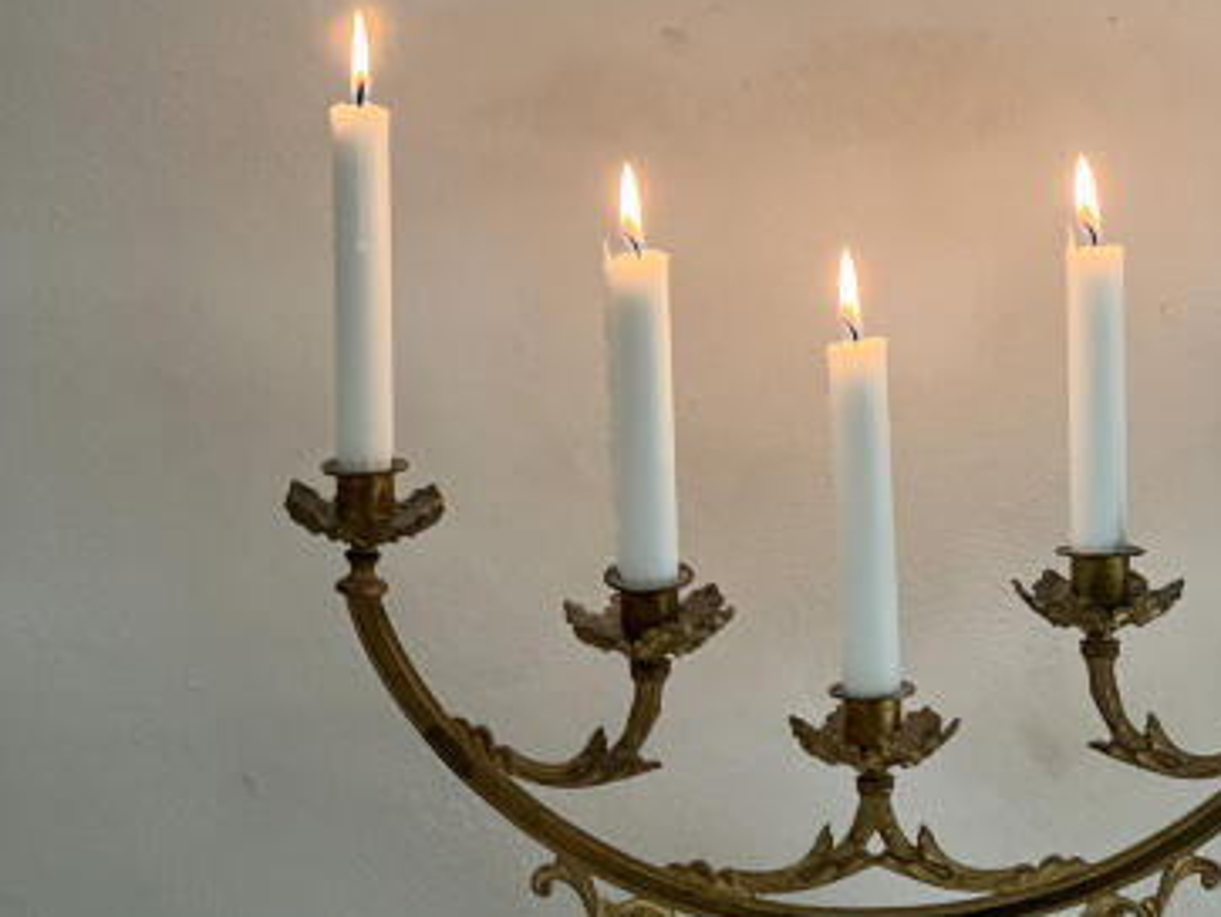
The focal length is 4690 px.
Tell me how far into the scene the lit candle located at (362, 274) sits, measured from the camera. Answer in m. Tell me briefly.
1.67 m, roughly.

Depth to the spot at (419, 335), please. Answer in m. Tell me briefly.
1.90 m, roughly.

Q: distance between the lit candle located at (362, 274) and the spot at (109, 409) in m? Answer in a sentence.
My estimate is 0.27 m.

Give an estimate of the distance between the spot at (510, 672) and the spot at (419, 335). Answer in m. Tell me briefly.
Roughly 0.14 m.

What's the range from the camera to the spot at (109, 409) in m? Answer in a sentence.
It's 1.91 m away.

